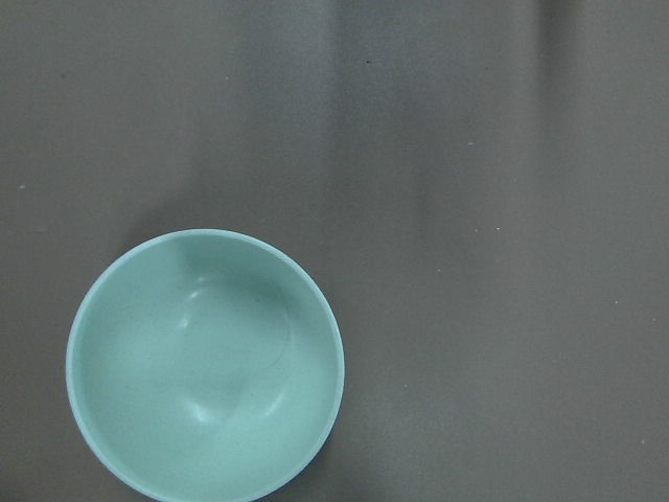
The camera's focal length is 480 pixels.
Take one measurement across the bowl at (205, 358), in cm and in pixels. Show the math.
Real span ≈ 13.4 cm
Edges: (66, 365), (343, 365)
Span in the image = 343 - 66 = 277 px
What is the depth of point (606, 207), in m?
0.29
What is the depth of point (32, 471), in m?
0.29
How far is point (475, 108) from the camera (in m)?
0.29
